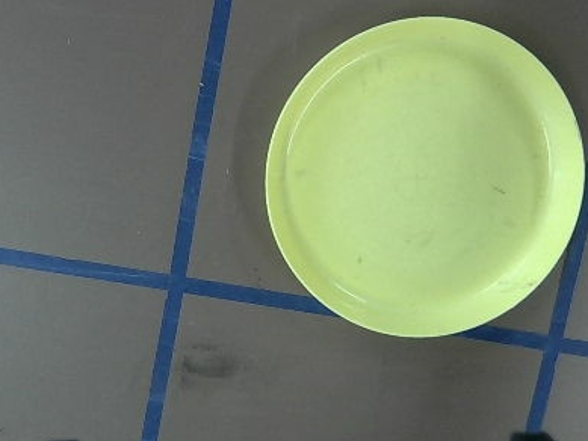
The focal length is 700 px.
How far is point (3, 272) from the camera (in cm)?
41.9
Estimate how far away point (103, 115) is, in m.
0.41
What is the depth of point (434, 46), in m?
0.40
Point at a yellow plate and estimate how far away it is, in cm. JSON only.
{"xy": [423, 175], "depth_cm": 41.7}
